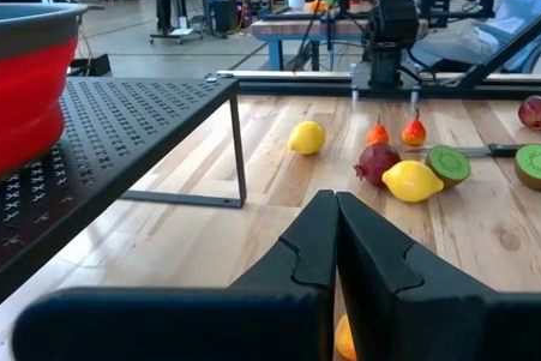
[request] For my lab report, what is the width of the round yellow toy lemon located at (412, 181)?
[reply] 43 mm
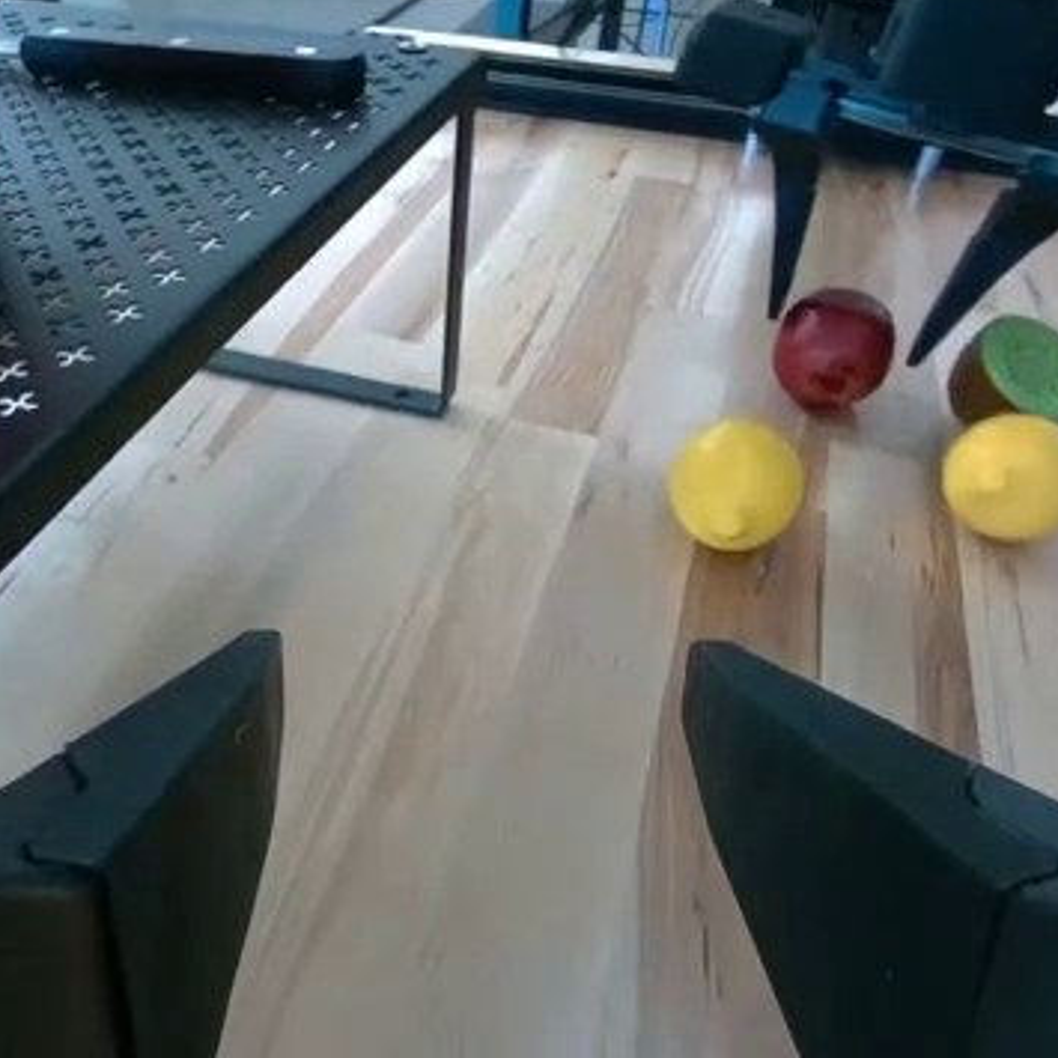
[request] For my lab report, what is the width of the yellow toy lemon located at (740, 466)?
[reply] 44 mm
